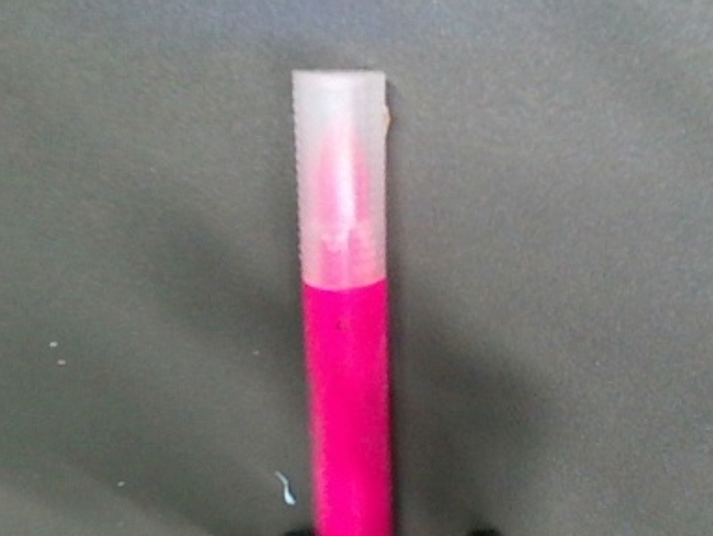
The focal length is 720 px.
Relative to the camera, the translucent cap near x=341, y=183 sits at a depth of 13cm.
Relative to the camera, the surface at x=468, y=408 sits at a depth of 14cm.
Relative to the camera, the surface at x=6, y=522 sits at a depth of 18cm.
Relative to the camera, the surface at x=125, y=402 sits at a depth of 16cm.
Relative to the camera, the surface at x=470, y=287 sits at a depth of 14cm.
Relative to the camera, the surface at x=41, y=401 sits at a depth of 16cm.
